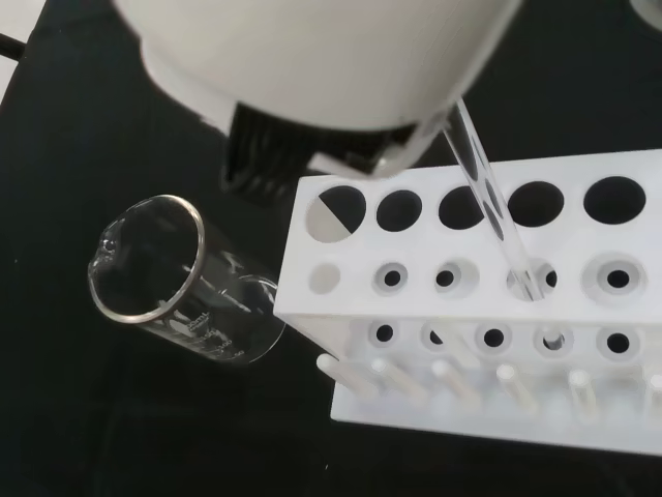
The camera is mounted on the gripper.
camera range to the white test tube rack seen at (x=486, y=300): 245 millimetres
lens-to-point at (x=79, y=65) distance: 586 millimetres
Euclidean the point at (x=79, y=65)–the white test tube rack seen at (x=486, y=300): 487 millimetres
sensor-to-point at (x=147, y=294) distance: 350 millimetres
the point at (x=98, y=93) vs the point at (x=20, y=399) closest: the point at (x=20, y=399)
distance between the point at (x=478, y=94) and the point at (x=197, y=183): 208 millimetres
